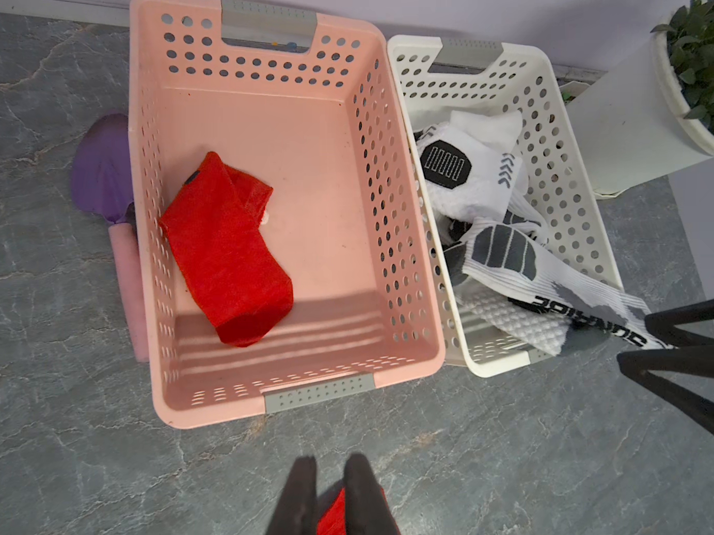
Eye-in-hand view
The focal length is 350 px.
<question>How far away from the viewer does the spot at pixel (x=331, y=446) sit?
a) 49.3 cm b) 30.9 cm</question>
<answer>b)</answer>
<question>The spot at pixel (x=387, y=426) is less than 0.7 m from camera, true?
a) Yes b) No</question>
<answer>a)</answer>
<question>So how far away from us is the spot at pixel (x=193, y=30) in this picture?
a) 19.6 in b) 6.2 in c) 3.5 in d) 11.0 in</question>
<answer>d)</answer>
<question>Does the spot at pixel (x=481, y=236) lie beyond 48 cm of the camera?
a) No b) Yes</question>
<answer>a)</answer>
